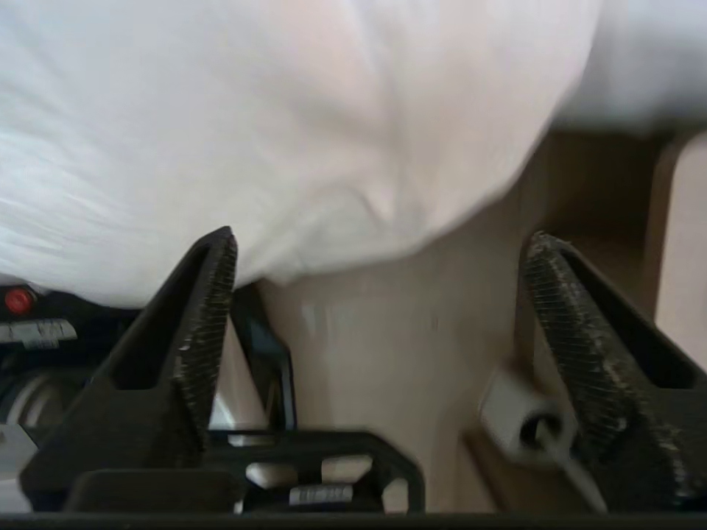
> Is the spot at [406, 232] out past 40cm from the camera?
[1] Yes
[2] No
2
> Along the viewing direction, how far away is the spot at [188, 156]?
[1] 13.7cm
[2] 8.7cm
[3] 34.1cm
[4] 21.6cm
4
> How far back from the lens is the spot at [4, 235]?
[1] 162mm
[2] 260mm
2
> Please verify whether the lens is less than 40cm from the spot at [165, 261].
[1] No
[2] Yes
2
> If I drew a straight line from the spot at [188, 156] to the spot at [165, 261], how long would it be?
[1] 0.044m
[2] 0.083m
2
